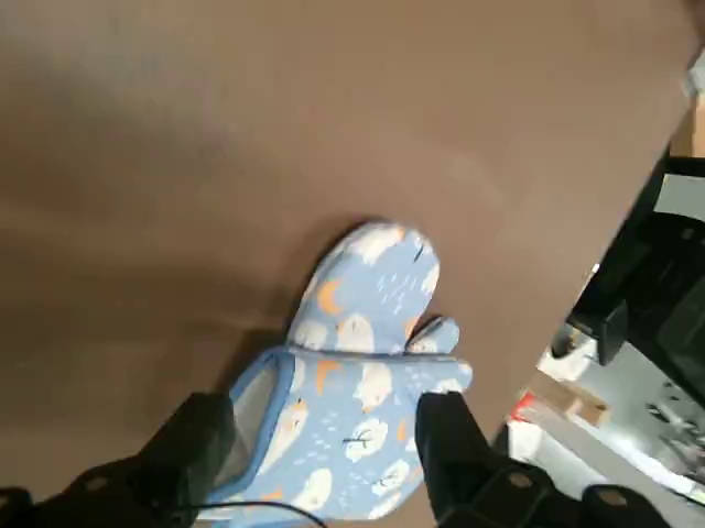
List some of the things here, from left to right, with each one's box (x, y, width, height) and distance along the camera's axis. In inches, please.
1. blue oven mitt: [200, 222, 271, 305], 11.0 in
2. cardboard box: [527, 370, 82, 57], 71.0 in
3. black office chair: [567, 156, 138, 249], 47.0 in

